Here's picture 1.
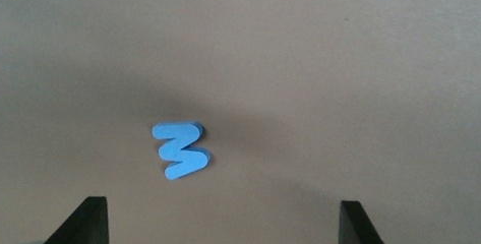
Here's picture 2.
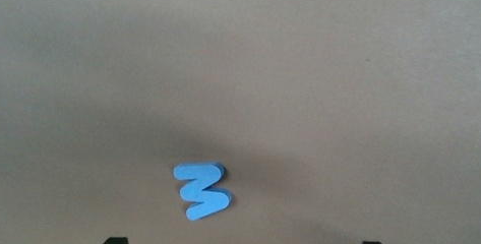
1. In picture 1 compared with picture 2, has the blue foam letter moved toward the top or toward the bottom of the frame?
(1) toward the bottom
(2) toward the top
2
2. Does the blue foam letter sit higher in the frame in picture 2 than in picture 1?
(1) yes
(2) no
2
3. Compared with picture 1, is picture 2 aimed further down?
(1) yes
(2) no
2
